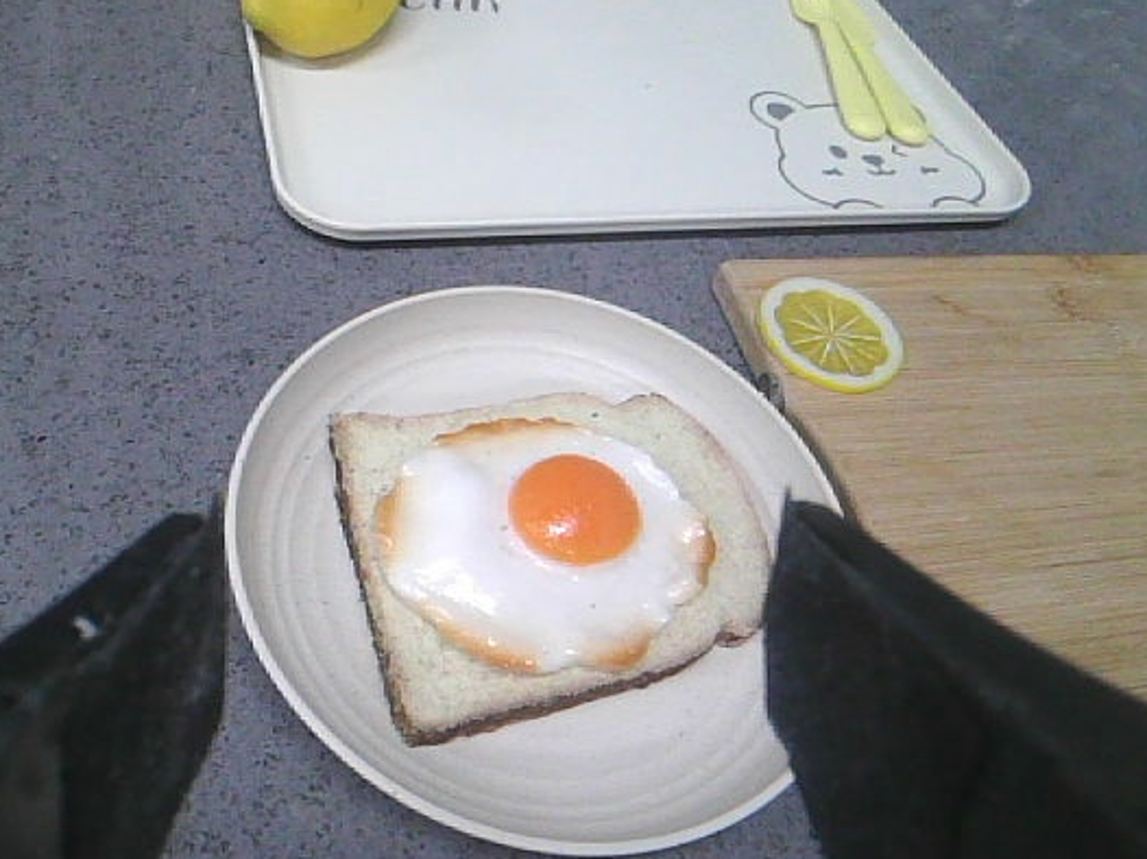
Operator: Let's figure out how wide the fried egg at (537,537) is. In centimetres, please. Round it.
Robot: The breadth of the fried egg at (537,537) is about 9 centimetres.
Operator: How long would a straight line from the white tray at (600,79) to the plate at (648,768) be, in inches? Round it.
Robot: Between the white tray at (600,79) and the plate at (648,768), the distance is 14 inches.
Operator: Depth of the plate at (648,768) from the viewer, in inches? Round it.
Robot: In this image, the depth of the plate at (648,768) is roughly 12 inches.
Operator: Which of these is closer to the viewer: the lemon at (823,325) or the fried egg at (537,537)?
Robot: Looking at the lemon at (823,325) and the fried egg at (537,537), what sits nearer the lens is the fried egg.
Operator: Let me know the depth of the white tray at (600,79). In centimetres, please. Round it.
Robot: Measured from the camera, the white tray at (600,79) is 55 centimetres away.
